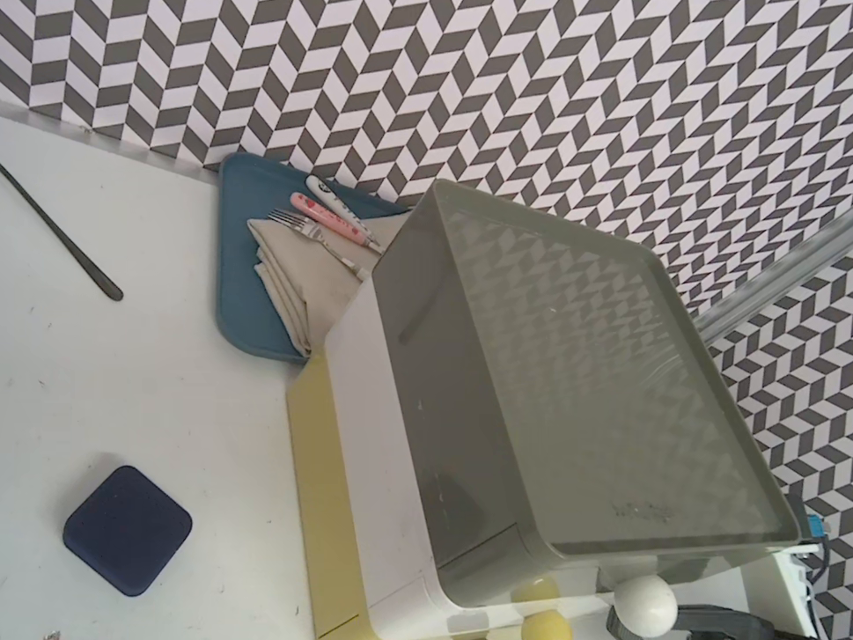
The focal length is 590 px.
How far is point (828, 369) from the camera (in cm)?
78.7
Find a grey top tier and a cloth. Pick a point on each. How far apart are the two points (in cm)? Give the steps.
Grey top tier: at (586, 455), depth: about 28.6 cm
Cloth: at (310, 283), depth: about 50.8 cm
Offset in the image plane: about 17.5 cm
Depth offset = 50.8 - 28.6 = 22.2 cm
Distance = sqrt(offset in the image plane^2 + depth offset^2) = sqrt(17.5^2 + 22.2^2) = 28.3 cm
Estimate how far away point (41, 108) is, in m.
0.502
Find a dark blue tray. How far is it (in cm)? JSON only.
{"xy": [257, 184], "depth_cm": 56.7}
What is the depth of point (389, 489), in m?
0.326
